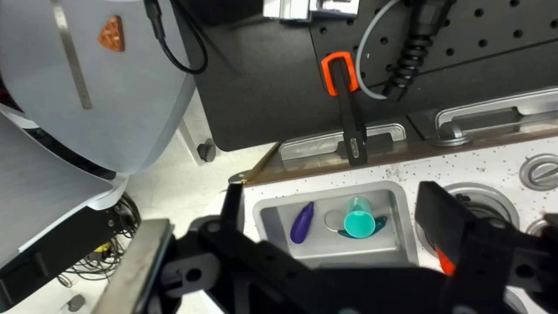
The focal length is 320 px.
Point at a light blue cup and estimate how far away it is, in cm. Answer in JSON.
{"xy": [359, 223], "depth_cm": 52.7}
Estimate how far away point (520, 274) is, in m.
0.115
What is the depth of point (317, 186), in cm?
52.3
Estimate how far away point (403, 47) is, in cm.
26.7
